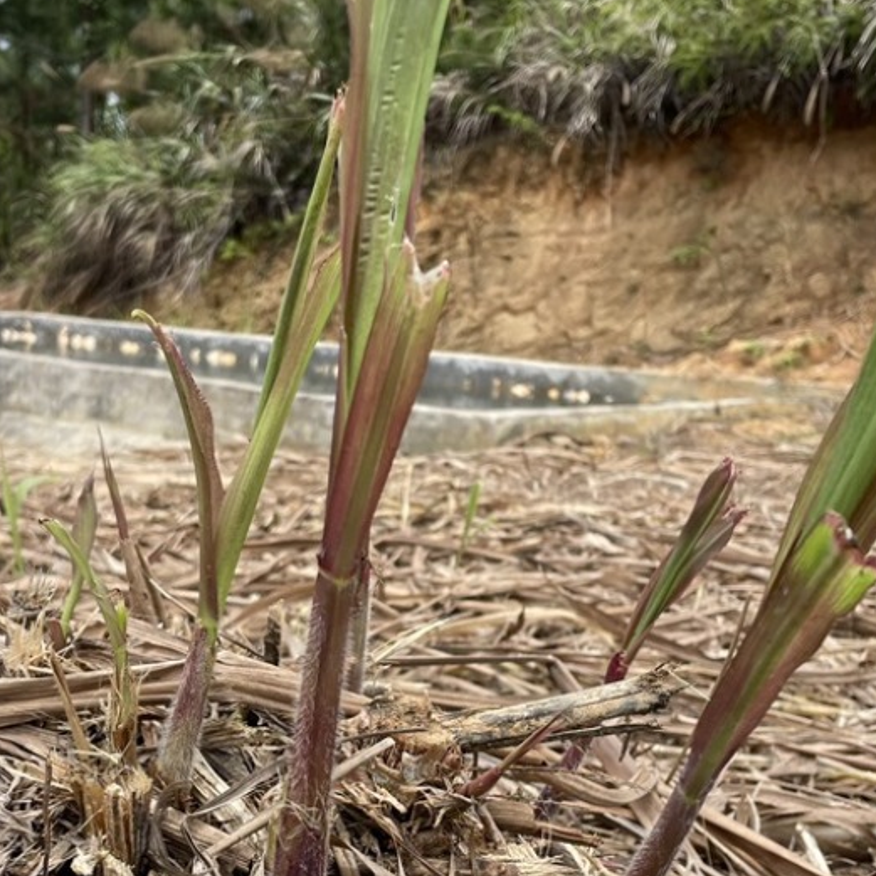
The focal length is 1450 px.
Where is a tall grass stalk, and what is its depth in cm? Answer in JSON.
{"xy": [254, 461], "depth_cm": 49.8}
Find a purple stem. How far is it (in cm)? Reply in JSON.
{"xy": [303, 848], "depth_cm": 46.4}
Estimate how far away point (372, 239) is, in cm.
39.8
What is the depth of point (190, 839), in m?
0.548
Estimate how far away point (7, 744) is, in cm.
61.7
